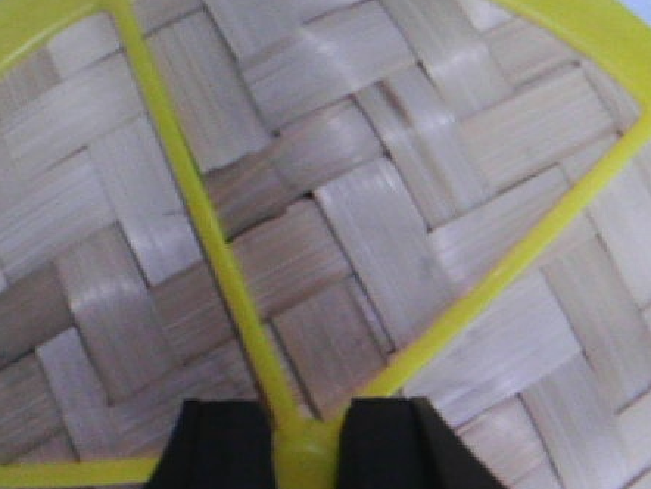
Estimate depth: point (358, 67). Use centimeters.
13.9 cm
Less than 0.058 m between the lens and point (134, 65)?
nope
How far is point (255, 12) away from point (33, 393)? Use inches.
3.2 in
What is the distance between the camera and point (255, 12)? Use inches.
5.5 in
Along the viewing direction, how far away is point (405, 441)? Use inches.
4.0 in
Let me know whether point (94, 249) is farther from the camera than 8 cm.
yep
